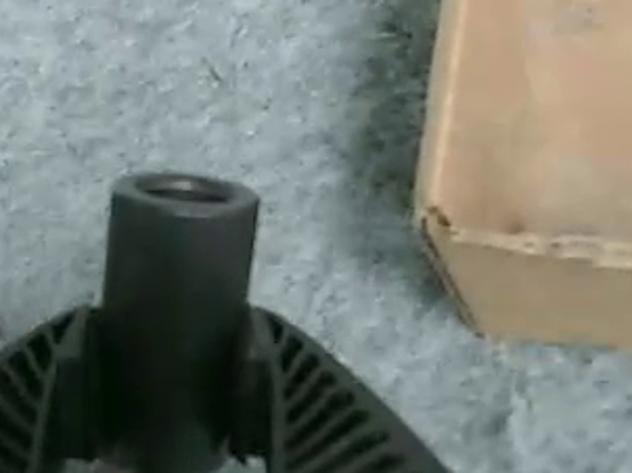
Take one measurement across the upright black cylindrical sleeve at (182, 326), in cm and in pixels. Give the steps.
Physical size ≈ 1.8 cm
Opposite edges: (105, 319), (242, 332)
Size in the image = √((242 - 105)² + (332 - 319)²) = 138 px
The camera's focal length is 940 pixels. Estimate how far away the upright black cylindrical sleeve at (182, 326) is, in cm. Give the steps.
Depth = focal length · physical size / size in the image = 940 · 1.8 / 138 = 12.3 cm
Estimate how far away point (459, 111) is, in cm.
15.6
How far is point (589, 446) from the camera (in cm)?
16.3
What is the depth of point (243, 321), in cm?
12.5
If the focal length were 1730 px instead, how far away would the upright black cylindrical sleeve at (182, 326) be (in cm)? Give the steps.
Depth = focal length · physical size / size in the image = 1730 · 1.8 / 138 = 22.6 cm
